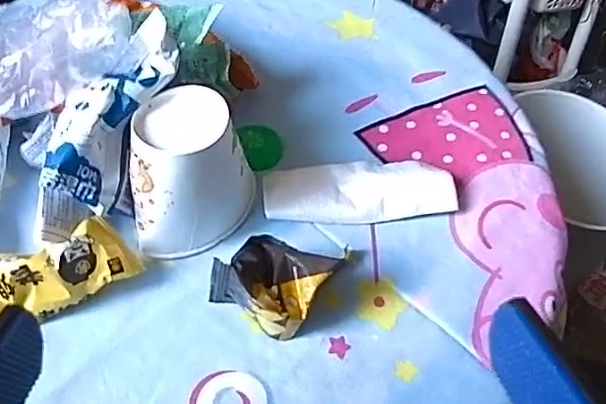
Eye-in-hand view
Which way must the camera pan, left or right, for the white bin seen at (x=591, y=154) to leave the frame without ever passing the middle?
left
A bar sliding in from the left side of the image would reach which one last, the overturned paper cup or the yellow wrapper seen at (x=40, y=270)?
the overturned paper cup
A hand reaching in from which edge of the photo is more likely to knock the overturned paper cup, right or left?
left
